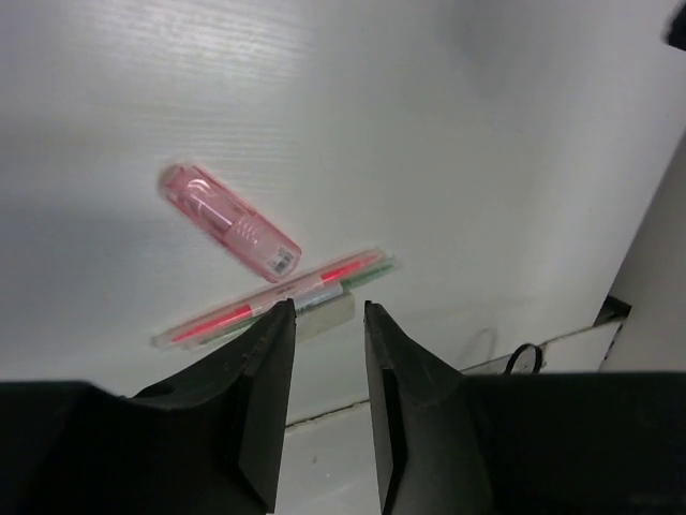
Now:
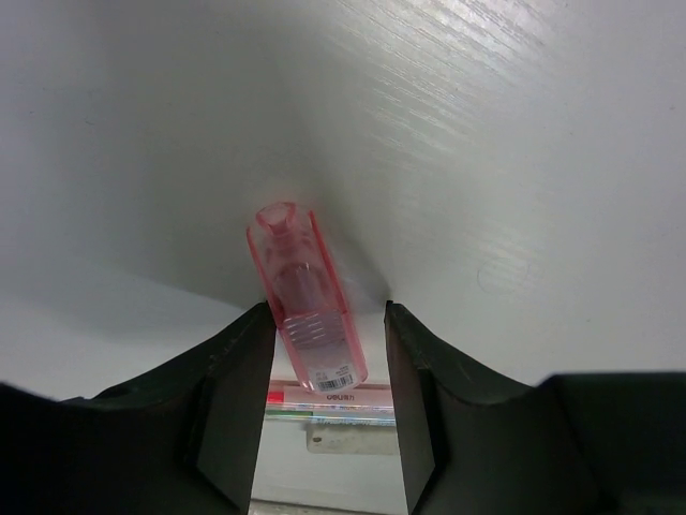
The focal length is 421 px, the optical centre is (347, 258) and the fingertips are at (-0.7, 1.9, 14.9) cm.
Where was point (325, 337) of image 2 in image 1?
[254, 234]
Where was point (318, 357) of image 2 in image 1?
[261, 250]
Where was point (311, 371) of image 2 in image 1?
[263, 263]
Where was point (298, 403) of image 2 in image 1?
[262, 305]
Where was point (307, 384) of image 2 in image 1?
[267, 274]
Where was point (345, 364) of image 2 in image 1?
[279, 246]
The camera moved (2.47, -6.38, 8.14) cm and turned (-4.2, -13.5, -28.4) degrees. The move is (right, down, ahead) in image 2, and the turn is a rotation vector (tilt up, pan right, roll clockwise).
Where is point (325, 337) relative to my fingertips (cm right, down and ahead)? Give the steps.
Match in image 1: (254, 234)
Lens distortion: small
With the camera's turn undone = (254, 234) rotated by (4.2, 13.5, 28.4) degrees = (380, 188)
Parallax in y = 188 - 337 = -149 px
Pixels from centre = 188 - 258 = -70 px
Depth = (focal length × move down - pixels from centre × move ahead) / parallax = (421 × (-6.38) - (-70) × 8.14) / (-149) = (-2685.98 - (-569.8)) / (-149) = -2116.18 / (-149) = 14.2 cm
Right of the camera = (x - centre x) × depth / focal length = (325 - 347) × 14.2 / 421 = -0.7 cm
Down from the camera = (y - centre y) × depth / focal length = (337 - 258) × 14.2 / 421 = 2.7 cm
Offset = (right, down, depth) - fingertips = (-0.7, 2.7, 14.2) - (-0.7, 1.9, 14.9) = (0.0, 0.8, -0.7) cm
Between the fingers? yes
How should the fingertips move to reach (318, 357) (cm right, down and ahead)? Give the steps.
Match in image 1: (261, 250)
Lens distortion: small
With the camera's turn undone = (261, 250) rotated by (4.2, 13.5, 28.4) degrees = (379, 205)
Parallax in y = 205 - 357 = -152 px
Pixels from centre = 205 - 258 = -53 px
Depth = (focal length × move down - pixels from centre × move ahead) / parallax = (421 × (-6.38) - (-53) × 8.14) / (-152) = (-2685.98 - (-431.42)) / (-152) = -2254.56 / (-152) = 14.8 cm
Right of the camera = (x - centre x) × depth / focal length = (318 - 347) × 14.8 / 421 = -1.0 cm
Down from the camera = (y - centre y) × depth / focal length = (357 - 258) × 14.8 / 421 = 3.5 cm
Offset = (right, down, depth) - fingertips = (-1.0, 3.5, 14.8) - (-0.7, 1.9, 14.9) = (-0.3, 1.6, -0.1) cm
Between the fingers? maybe
